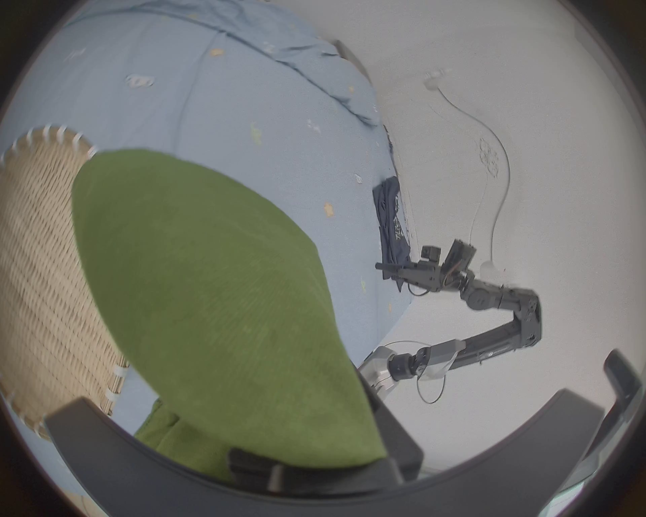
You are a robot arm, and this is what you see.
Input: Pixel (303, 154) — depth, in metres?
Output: approx. 0.362 metres
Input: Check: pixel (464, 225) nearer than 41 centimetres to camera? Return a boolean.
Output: false
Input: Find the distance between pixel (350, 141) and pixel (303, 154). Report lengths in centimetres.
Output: approx. 31.0 centimetres
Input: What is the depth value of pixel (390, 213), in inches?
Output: approx. 27.9 inches
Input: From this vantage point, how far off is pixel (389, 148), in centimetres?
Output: approx. 93.0 centimetres
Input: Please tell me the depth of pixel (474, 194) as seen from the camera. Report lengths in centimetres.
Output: approx. 71.3 centimetres
